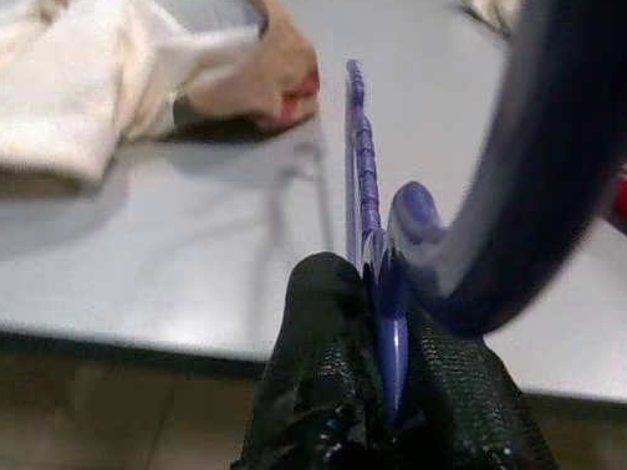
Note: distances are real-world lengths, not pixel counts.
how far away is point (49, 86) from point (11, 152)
4.1 cm
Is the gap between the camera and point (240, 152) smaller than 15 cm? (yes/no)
no
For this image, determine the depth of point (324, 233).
23.8 cm
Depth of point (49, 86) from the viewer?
23.2 cm
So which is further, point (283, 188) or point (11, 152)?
point (283, 188)
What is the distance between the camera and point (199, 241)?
22.4 cm
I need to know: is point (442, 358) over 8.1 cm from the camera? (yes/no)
no
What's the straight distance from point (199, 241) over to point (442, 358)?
17.4 cm
